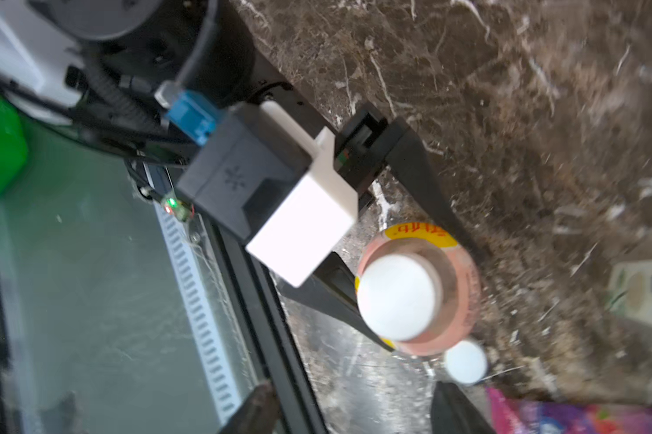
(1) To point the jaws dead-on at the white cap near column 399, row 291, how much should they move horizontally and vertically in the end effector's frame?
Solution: 0.6 in right, 0.9 in up
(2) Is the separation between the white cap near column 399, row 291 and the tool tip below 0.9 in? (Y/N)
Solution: N
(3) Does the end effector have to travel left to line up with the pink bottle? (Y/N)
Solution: N
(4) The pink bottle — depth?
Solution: 4.0 in
